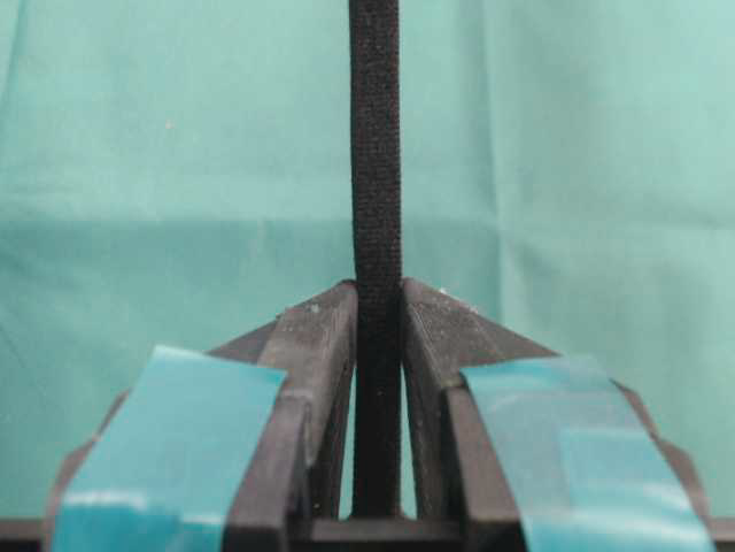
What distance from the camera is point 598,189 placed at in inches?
12.89

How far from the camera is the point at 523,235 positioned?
0.321m

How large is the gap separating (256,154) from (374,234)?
0.628 feet

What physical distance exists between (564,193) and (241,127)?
0.147m

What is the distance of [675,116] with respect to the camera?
0.342 m

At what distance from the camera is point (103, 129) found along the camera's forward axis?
0.324 meters

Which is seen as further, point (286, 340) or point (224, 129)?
point (224, 129)

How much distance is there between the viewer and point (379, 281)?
0.474 feet

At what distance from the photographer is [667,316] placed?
1.012ft

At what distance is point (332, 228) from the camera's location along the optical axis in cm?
31.4

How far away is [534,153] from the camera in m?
0.333

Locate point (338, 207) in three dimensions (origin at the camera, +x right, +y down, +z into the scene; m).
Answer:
(-0.008, -0.027, 0.317)

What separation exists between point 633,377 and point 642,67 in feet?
0.495

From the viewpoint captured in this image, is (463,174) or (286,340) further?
(463,174)

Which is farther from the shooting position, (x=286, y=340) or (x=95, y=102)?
(x=95, y=102)

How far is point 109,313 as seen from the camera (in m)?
0.299

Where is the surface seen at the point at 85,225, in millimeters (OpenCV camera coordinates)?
(-115, -19, 310)

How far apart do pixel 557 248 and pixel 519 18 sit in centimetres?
11.7

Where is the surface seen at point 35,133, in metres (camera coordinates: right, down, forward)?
(-0.142, -0.060, 0.322)

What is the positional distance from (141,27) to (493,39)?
16.6 centimetres

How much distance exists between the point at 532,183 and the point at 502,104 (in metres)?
0.041
